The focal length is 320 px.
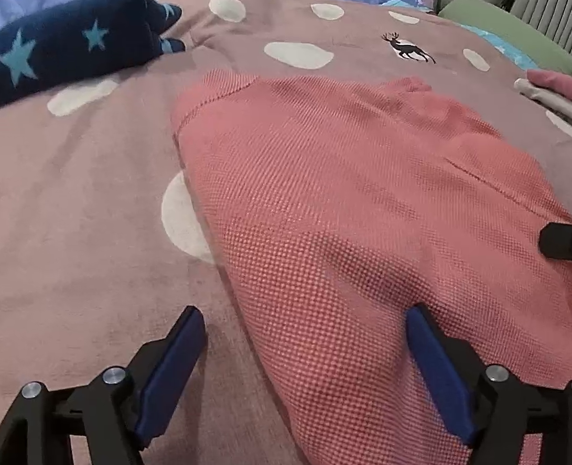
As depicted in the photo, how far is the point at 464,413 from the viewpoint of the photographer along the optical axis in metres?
0.061

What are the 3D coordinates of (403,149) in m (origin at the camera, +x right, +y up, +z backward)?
(0.065, 0.046, -0.167)

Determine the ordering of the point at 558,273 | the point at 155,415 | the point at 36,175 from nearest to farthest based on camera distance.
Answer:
1. the point at 155,415
2. the point at 558,273
3. the point at 36,175

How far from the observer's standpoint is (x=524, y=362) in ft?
0.318

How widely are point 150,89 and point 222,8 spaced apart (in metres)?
0.348

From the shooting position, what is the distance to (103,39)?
0.209 metres

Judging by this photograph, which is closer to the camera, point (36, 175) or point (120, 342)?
point (120, 342)

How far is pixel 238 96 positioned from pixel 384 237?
11.2 cm

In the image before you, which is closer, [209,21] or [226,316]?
[226,316]

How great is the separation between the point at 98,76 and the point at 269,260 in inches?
10.03

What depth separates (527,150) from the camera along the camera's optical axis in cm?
21.3

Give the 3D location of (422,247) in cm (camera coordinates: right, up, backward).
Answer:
(5.5, -0.6, -12.3)

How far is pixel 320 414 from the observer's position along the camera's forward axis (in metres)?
0.084

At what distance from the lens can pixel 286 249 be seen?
10.8 centimetres

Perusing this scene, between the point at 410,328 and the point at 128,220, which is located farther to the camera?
the point at 128,220

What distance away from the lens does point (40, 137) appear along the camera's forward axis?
17.3 cm

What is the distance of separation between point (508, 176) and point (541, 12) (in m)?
1.139

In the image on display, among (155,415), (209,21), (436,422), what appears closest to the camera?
(155,415)

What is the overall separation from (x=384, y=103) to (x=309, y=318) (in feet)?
0.517

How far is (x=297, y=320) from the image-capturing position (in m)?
0.097

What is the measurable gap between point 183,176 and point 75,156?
0.251 feet

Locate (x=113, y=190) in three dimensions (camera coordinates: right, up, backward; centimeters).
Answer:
(-9.0, 2.1, -15.0)

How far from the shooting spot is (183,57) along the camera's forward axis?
0.260 meters
